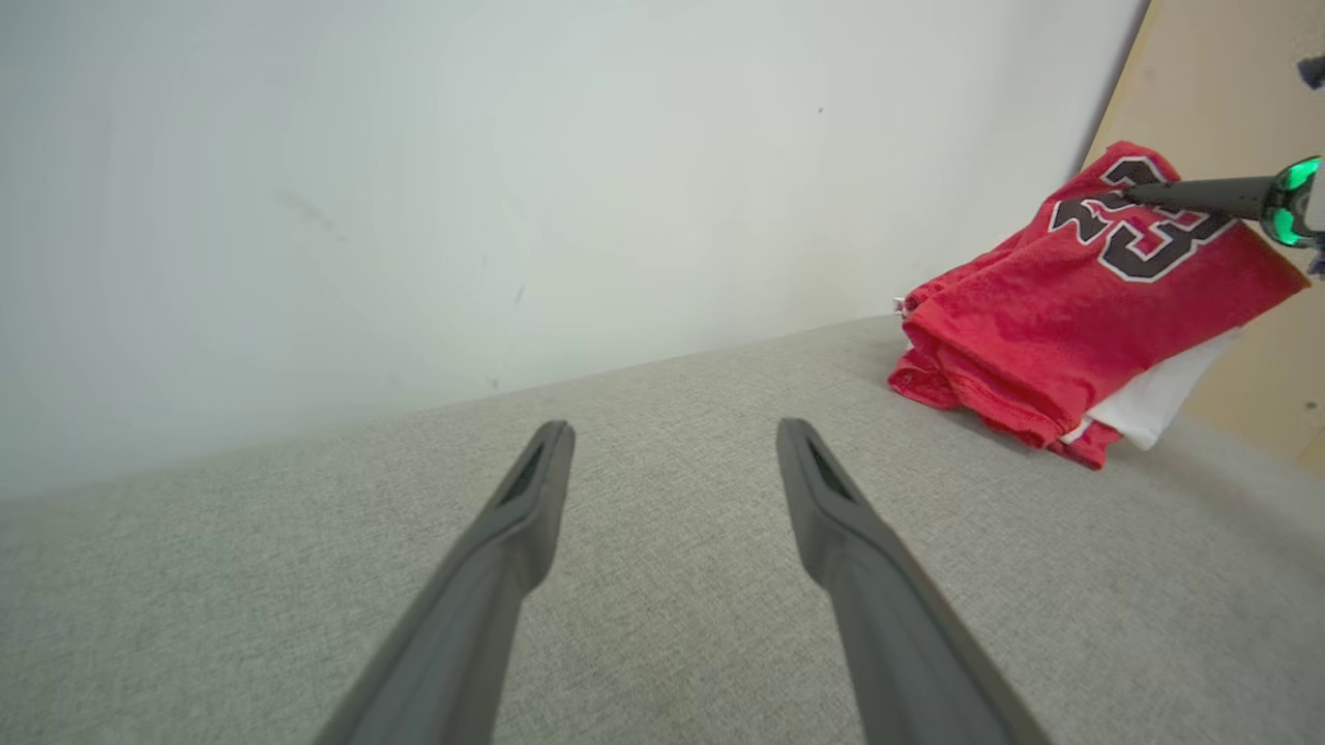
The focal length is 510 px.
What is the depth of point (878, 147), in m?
0.694
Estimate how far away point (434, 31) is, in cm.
36.3
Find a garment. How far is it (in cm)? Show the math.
Position in the image: (1044, 309)
Opposite edges: (1023, 228), (1132, 378)
Size in the image = sqrt((1132 - 1023)^2 + (378 - 228)^2) = 185 px
Physical size: about 11.6 cm
Distance from the camera = focal length * physical size / size in the image = 510 * 11.6 / 185 = 32.0 cm
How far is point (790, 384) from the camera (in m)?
0.349
